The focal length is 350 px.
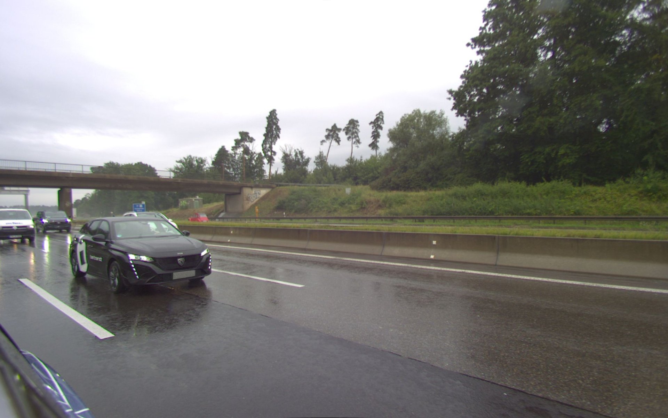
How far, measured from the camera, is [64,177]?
134 ft

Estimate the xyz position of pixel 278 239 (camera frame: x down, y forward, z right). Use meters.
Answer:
(1.29, 14.78, -2.16)

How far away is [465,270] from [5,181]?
49.1 m

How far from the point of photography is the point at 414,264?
10455 millimetres

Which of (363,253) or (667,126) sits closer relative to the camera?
(363,253)

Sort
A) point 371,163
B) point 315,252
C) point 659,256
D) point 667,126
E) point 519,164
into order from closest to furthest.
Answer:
1. point 659,256
2. point 315,252
3. point 667,126
4. point 519,164
5. point 371,163

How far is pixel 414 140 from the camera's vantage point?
175 feet

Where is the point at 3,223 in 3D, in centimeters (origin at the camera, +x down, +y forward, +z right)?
(85, 1942, -1822)

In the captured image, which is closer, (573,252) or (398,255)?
(573,252)

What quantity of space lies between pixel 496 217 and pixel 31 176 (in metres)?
48.7

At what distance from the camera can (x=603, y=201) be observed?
28.7 m

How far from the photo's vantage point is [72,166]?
41676mm

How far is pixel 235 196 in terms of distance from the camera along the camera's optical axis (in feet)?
202

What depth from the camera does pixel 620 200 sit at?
91.4ft

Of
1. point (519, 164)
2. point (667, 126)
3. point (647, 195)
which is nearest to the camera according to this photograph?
point (647, 195)

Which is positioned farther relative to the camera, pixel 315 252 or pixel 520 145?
pixel 520 145

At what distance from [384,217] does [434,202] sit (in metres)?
6.15

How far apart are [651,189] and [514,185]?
13.9 m

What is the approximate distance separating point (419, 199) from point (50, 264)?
1398 inches

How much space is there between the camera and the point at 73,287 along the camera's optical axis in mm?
8265

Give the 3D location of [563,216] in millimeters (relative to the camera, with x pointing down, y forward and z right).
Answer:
(735, 29462, 19876)

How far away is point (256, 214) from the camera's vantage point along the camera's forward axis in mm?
53633

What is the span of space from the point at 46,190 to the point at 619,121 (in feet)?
213
